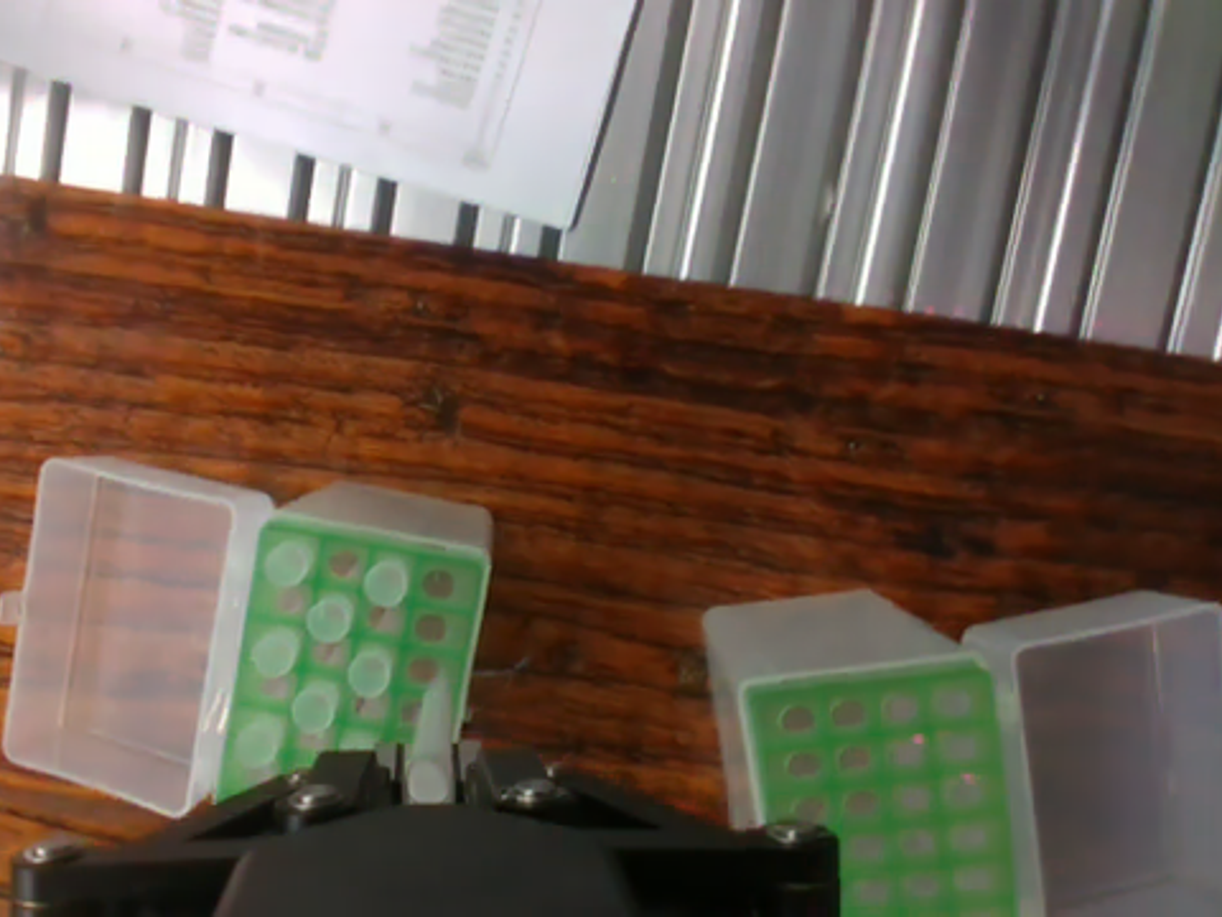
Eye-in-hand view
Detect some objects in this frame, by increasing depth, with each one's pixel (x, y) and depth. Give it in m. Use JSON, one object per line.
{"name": "green pipette tip box", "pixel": [905, 767], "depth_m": 0.411}
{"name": "green pipette tip box", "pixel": [347, 630], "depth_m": 0.417}

